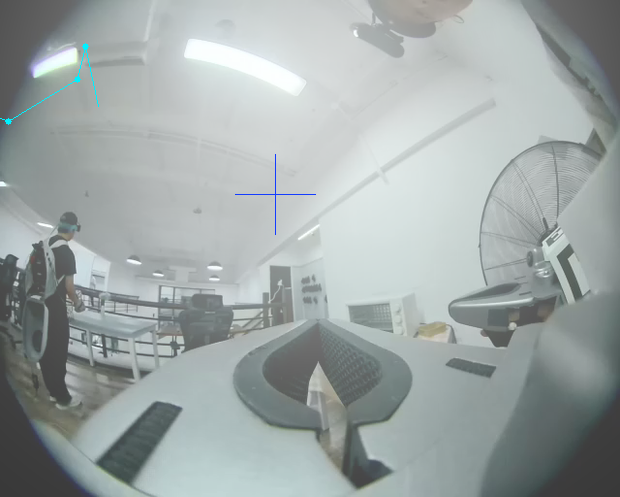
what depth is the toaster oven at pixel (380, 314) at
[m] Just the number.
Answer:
0.99
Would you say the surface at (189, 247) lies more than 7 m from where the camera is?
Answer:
no
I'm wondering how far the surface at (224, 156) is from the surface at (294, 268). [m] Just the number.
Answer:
4.46
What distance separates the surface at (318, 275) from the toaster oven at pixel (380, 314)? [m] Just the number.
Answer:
4.05
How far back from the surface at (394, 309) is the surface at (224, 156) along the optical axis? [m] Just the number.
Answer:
1.40
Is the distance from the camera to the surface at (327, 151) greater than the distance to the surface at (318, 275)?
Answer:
no
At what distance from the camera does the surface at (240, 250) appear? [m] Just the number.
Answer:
5.58
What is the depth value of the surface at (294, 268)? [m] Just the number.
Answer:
5.74
